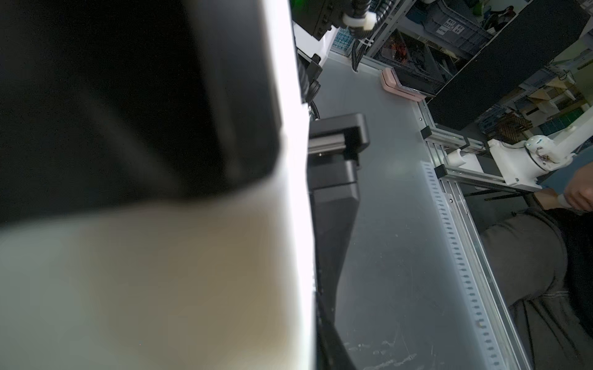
Between pixel (520, 164) and pixel (385, 184), the object deeper in the scene is pixel (520, 164).
Relative to the camera, pixel (372, 71) sits at a depth of 66.9 centimetres.
Relative to the camera, pixel (431, 340) sits at a depth of 37.0 centimetres.
Looking through the camera, pixel (367, 74) is about 65.1 centimetres away.
The camera depth at pixel (380, 340) is 33.7 centimetres.
From the look of it, pixel (355, 337) is 32.5 centimetres from the camera.
